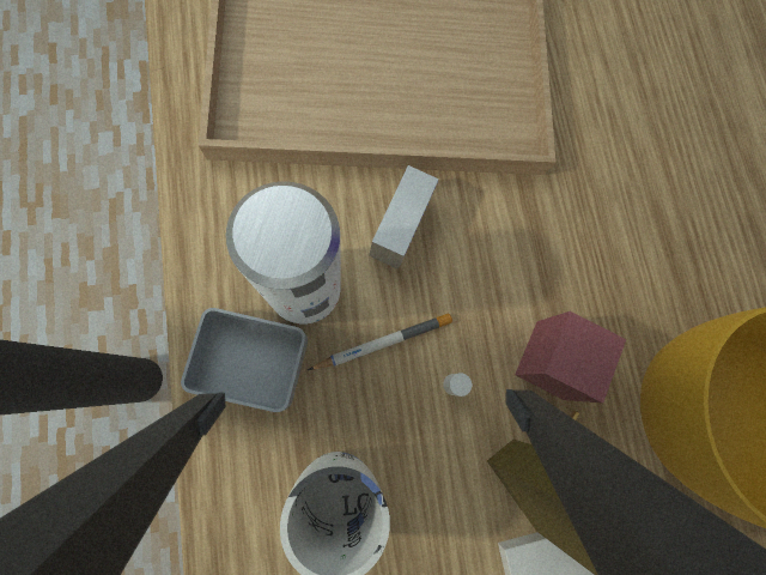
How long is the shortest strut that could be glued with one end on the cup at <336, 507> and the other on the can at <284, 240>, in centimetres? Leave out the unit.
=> 9
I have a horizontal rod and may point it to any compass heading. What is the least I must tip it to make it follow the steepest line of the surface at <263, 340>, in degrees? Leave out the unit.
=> 0
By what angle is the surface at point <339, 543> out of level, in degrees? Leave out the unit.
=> 87
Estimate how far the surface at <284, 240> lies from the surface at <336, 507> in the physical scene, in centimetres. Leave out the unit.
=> 20
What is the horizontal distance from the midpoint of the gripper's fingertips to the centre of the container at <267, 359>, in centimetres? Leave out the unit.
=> 7
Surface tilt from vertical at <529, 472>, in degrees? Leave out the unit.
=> 0
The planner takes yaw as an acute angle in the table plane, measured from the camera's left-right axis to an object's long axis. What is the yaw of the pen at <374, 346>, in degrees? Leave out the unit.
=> 20
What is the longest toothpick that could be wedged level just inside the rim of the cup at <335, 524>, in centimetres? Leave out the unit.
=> 5
